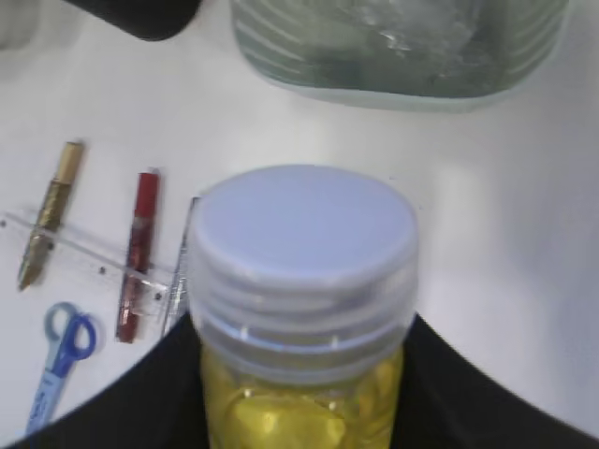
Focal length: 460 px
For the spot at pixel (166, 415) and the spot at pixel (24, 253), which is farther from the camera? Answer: The spot at pixel (24, 253)
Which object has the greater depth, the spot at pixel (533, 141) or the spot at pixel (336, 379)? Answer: The spot at pixel (533, 141)
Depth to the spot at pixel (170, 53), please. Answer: Approximately 34.0 cm
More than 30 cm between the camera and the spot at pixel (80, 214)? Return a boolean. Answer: True
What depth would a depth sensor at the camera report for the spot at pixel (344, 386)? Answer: Approximately 7.9 cm
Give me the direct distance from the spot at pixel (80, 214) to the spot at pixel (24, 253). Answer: Approximately 5.7 cm
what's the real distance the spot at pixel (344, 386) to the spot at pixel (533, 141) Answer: Approximately 23.9 cm
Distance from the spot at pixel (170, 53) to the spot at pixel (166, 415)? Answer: Approximately 31.7 cm
